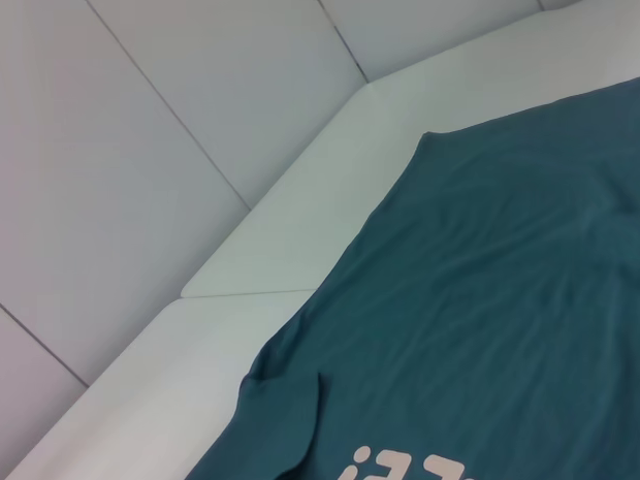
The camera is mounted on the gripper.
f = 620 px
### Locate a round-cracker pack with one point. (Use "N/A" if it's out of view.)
N/A

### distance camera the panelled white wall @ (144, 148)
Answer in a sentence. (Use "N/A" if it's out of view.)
The depth is 95.9 centimetres.

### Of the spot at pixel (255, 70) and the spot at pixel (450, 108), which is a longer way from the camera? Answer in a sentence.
I'd go with the spot at pixel (255, 70).

